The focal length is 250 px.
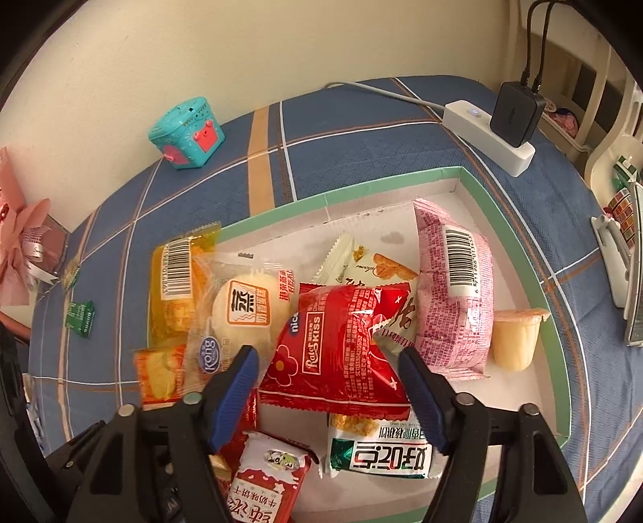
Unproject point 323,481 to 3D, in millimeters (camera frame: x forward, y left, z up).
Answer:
(128, 2, -134)

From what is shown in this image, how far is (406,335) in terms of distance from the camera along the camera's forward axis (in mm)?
139

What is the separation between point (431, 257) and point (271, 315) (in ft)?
0.320

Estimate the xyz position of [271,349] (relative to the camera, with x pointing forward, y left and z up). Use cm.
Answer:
(12.9, 3.0, -3.6)

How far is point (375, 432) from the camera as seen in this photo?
11.4 centimetres

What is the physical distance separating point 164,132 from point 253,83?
168 millimetres

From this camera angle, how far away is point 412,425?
0.370ft

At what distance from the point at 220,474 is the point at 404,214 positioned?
0.235 meters

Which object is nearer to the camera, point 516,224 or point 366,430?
point 366,430

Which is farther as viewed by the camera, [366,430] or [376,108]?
[376,108]

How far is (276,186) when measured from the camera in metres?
0.230

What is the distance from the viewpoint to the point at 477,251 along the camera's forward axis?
12.3 cm

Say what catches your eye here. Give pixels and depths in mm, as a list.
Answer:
- red-white pack (265, 482): 106 mm
- red pack (337, 346): 102 mm
- blue plaid desk (361, 136): 240 mm
- white pack (369, 265): 160 mm
- bun (249, 318): 131 mm

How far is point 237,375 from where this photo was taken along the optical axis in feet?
0.277

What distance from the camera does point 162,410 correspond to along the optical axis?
65 mm

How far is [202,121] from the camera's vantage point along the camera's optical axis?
248 millimetres

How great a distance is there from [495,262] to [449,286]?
8.2cm

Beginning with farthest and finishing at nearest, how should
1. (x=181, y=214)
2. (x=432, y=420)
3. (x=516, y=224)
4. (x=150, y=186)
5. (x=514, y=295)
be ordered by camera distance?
(x=150, y=186) > (x=181, y=214) > (x=516, y=224) > (x=514, y=295) > (x=432, y=420)
